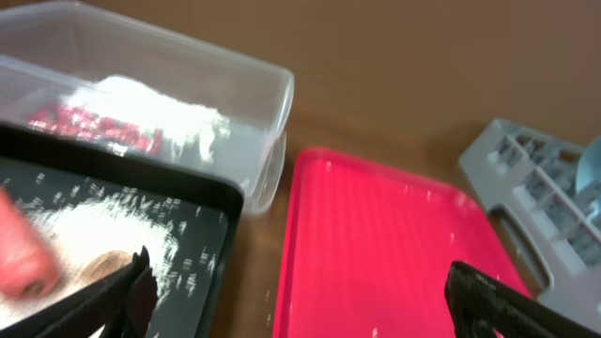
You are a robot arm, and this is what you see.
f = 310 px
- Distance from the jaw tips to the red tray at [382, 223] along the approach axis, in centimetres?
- About 25.3 cm along the axis.
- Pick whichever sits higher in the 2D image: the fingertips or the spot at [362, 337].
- The fingertips are higher in the 2D image.
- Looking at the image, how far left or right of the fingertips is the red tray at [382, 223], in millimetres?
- 106 mm right.
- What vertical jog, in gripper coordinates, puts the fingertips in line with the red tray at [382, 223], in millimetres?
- Shift 164 mm down.
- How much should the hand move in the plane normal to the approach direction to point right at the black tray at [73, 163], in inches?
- You'd move 9.0 in left and 2.2 in down.
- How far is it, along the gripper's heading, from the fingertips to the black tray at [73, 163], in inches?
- 8.0 in from the fingertips.
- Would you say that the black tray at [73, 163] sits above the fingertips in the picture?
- Yes.
